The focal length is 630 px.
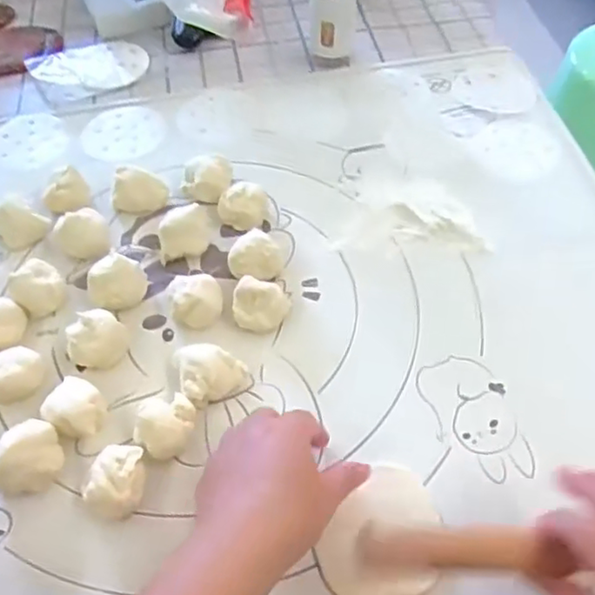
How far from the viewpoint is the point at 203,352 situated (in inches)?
18.39

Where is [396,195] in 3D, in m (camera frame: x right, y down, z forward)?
(0.093, -0.096, 0.595)

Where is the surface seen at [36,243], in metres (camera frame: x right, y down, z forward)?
(-0.234, -0.049, 0.566)

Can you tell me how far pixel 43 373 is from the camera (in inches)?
18.82

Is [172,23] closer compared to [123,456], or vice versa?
[123,456]

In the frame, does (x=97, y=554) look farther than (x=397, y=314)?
No

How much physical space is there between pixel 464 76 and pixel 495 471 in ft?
1.47

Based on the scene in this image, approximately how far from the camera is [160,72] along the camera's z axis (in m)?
0.72

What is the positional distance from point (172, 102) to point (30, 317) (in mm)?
298

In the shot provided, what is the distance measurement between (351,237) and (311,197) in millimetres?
65

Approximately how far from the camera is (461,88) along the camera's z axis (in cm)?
68.2

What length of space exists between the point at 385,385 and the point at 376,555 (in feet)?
0.55

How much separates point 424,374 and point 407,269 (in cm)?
10.0

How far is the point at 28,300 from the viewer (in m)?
0.51

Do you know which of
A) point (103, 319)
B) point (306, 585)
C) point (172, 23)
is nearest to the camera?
point (306, 585)

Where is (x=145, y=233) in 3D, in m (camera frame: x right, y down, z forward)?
(-0.139, -0.058, 0.578)

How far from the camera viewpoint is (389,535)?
0.33m

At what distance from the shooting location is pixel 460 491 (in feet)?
1.41

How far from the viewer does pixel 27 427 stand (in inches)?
16.88

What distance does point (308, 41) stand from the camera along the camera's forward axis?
747 millimetres

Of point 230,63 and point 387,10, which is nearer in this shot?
point 230,63

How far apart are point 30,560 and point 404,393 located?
28.1 cm

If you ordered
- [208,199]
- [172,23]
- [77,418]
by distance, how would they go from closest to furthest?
[77,418] < [208,199] < [172,23]
